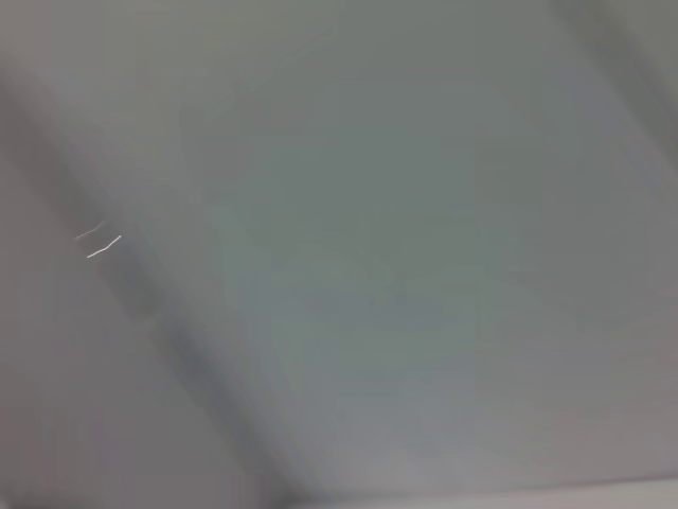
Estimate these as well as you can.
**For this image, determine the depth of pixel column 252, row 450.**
1011 millimetres

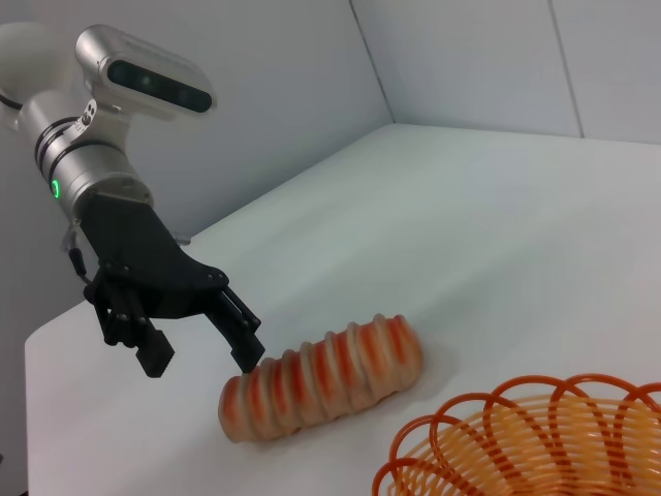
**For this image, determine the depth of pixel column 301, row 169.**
1048 millimetres

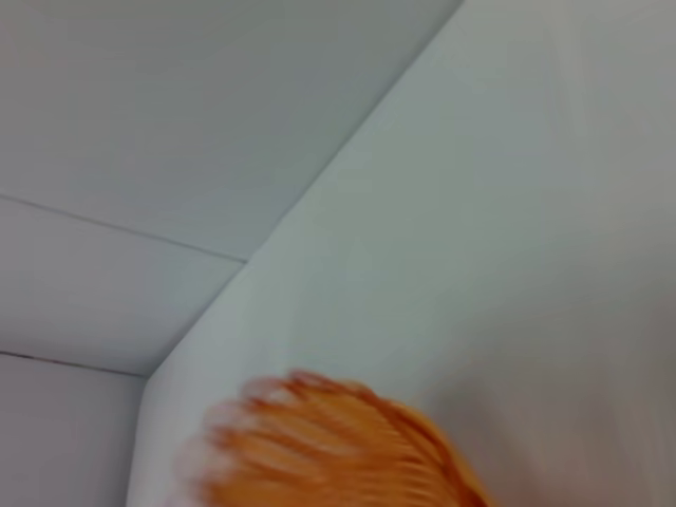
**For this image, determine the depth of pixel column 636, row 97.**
250 millimetres

